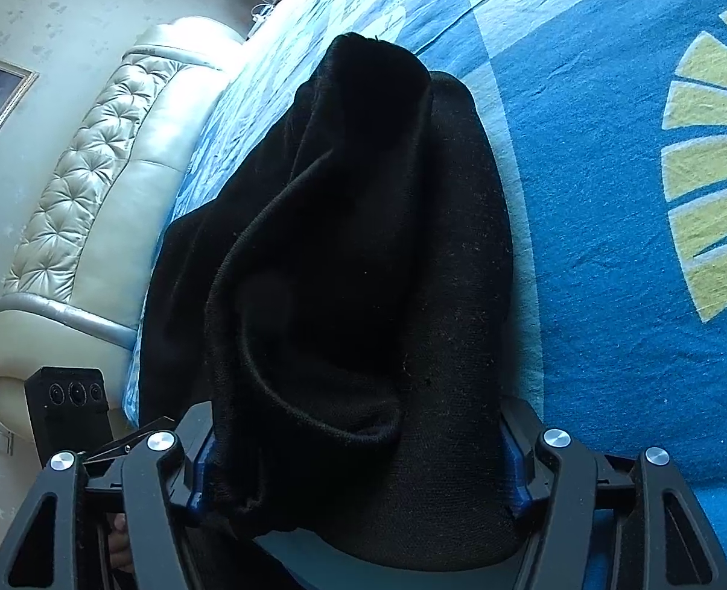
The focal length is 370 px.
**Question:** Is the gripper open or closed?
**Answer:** Open, with fabric between its jaws.

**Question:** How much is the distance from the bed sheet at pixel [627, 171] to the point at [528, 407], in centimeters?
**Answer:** 7.1 cm

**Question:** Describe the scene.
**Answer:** A gripper is at a bundle of black fabric lying on a bed with a blue, patterned sheet. A cream, tufted headboard stands on the left against a pale wall. Another dark device with round lenses is visible at the lower left.

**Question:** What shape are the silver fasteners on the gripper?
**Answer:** They are round.

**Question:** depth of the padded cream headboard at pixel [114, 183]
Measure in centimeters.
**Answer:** 106.8 cm

